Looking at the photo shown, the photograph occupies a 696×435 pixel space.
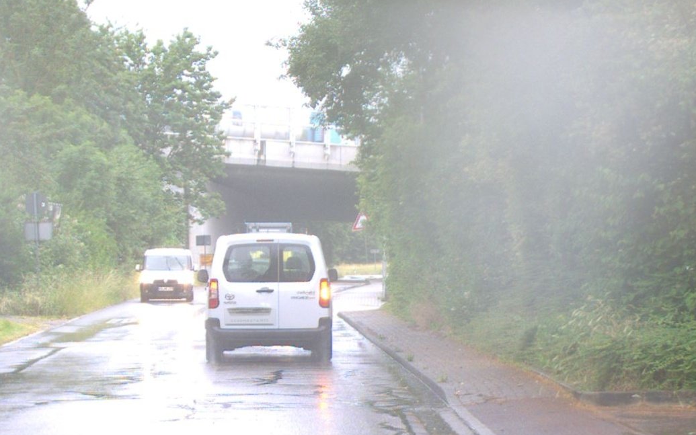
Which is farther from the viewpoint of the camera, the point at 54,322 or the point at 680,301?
the point at 54,322

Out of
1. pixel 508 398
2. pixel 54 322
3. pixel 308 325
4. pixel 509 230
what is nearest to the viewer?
pixel 508 398

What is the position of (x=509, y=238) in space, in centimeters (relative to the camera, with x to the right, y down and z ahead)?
(251, 32, 3596)

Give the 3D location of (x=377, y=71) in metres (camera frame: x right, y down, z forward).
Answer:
(0.54, -2.66, 42.34)

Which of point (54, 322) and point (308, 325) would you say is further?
point (54, 322)

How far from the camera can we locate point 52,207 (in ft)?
212

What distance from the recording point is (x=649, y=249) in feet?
77.7

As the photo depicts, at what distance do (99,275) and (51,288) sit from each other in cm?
491

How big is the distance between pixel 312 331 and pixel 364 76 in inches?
448

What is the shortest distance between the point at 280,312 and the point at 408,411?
10.0 metres

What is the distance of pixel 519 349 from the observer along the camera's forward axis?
29786 millimetres

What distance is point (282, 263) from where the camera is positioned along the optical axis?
1239 inches

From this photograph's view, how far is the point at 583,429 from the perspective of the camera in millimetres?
19186

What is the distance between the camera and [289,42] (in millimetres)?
42212

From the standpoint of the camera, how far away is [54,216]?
193ft

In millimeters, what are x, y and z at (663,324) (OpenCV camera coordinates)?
(3122, 1052, 22869)

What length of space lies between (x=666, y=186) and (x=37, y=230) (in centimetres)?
3719

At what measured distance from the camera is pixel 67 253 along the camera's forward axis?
210 feet

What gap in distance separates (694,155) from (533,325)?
24.6 feet

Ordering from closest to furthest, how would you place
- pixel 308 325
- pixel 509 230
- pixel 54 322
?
pixel 308 325 → pixel 509 230 → pixel 54 322

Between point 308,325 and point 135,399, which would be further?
point 308,325

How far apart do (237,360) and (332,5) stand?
41.0 feet

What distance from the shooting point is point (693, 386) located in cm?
2198
